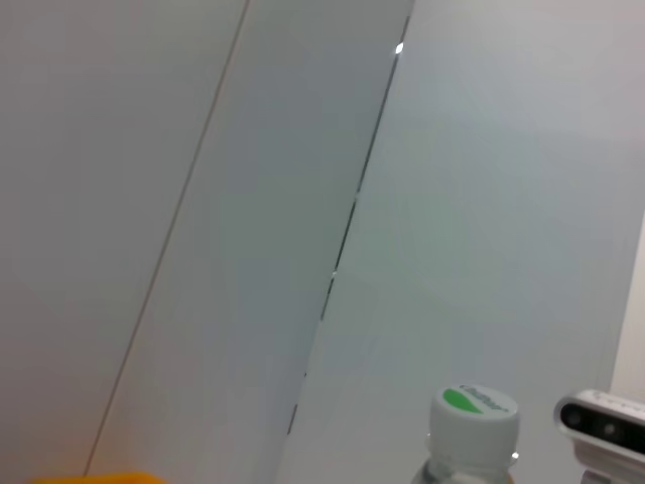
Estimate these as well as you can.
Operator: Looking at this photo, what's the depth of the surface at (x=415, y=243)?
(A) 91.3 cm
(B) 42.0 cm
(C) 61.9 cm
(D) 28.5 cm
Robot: A
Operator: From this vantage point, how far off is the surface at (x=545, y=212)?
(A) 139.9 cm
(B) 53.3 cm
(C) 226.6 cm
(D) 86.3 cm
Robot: D
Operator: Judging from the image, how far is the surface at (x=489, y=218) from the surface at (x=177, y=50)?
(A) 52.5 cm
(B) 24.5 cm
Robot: A
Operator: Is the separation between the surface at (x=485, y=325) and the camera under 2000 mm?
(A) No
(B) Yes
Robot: B
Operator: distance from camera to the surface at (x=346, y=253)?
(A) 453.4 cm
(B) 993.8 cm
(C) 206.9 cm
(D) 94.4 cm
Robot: D
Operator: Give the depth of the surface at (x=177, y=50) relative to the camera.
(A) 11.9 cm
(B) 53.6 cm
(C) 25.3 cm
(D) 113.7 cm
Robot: B
